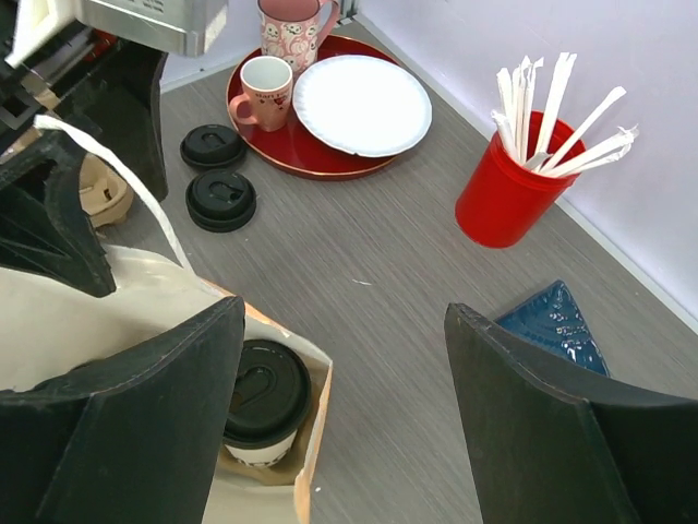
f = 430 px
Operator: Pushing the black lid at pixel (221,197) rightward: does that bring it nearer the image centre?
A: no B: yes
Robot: B
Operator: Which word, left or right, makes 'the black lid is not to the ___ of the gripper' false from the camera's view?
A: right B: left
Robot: B
